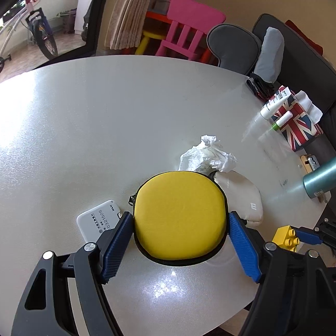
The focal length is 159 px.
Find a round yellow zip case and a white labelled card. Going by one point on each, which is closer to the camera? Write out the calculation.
Round yellow zip case: pixel (179, 218), depth ≈ 10.9 cm
White labelled card: pixel (96, 222), depth ≈ 13.4 cm
Depths: 10.9 < 13.4
Answer: round yellow zip case
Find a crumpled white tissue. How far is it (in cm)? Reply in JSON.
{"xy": [208, 155], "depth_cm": 18.9}
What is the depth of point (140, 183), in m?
0.177
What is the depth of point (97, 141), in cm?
17.9
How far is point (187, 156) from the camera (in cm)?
19.4
